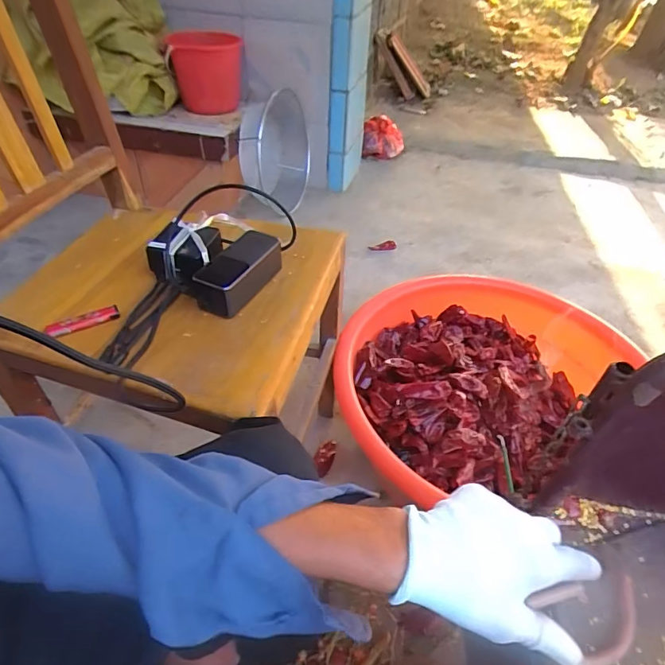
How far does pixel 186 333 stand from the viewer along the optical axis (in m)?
0.55

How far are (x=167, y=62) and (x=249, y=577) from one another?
59.55 inches

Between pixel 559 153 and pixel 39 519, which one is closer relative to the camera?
pixel 39 519

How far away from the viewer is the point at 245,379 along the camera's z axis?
19.64 inches

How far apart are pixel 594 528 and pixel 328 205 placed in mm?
1354

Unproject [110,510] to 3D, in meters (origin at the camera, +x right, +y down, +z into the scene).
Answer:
(-0.139, 0.111, 0.289)

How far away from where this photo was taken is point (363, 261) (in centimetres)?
145.6

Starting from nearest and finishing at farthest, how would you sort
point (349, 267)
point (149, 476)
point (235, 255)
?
1. point (149, 476)
2. point (235, 255)
3. point (349, 267)

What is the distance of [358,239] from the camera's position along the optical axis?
1500mm

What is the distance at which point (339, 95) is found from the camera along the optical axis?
5.092ft

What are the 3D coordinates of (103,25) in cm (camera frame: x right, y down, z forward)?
(-62.4, -83.5, 125.7)

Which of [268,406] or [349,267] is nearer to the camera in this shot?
[268,406]

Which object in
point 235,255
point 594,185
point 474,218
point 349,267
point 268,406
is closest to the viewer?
point 268,406

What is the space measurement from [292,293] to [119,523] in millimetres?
369

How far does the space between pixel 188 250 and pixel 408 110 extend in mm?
2126

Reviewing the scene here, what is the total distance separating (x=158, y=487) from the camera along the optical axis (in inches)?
11.97

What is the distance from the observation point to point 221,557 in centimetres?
29.8

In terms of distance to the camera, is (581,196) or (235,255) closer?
(235,255)

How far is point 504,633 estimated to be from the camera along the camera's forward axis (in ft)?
1.00

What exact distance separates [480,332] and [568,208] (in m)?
0.94

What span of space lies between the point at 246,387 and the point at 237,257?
0.18 meters

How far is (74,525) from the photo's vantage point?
0.918ft

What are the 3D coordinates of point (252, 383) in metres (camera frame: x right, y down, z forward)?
(-0.086, 0.055, 0.496)
